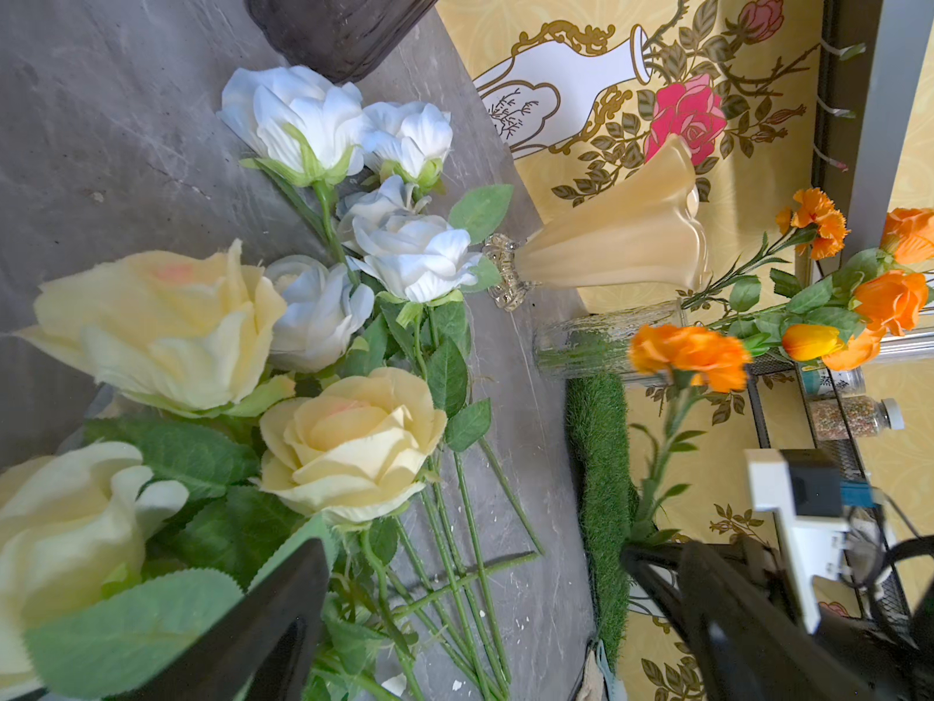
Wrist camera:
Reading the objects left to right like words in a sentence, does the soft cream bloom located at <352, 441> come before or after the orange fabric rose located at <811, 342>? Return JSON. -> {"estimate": "before"}
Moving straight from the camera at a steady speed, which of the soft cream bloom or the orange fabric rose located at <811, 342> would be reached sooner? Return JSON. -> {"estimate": "the soft cream bloom"}
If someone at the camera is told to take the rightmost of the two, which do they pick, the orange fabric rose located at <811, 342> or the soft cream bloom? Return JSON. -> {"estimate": "the orange fabric rose"}
